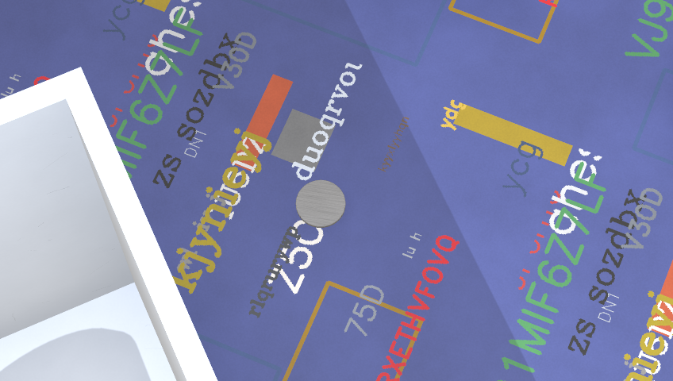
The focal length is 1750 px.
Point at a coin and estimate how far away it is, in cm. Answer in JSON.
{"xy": [321, 203], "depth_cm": 83.9}
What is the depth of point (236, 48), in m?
0.870
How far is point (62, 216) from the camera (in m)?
0.716
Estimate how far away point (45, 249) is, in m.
0.741
